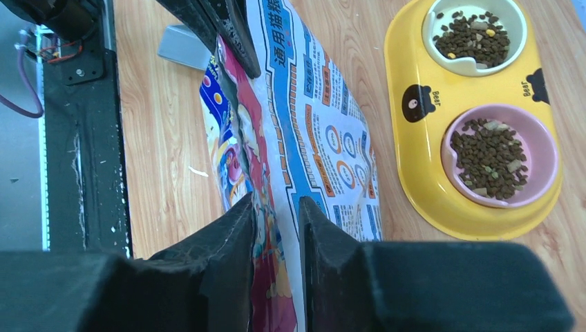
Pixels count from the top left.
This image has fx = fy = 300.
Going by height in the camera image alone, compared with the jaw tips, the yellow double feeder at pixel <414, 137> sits higher.
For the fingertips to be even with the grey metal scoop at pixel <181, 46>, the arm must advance 34.3 cm.
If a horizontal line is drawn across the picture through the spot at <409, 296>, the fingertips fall above it.
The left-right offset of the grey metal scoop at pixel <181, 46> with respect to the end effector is 16.1 cm to the left.
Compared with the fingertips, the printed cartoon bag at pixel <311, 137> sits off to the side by 2.0 cm to the right.
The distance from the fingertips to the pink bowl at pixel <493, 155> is 34.3 cm.
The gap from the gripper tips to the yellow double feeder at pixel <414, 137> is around 29.8 cm.
